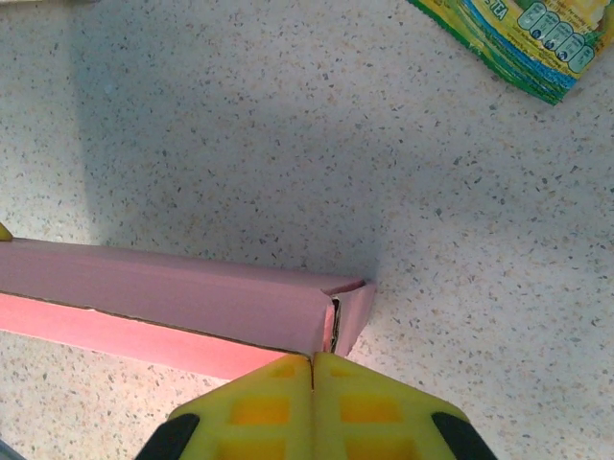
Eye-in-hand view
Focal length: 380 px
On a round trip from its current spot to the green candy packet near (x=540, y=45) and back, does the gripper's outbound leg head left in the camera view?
No
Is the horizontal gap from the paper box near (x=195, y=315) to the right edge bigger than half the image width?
Yes
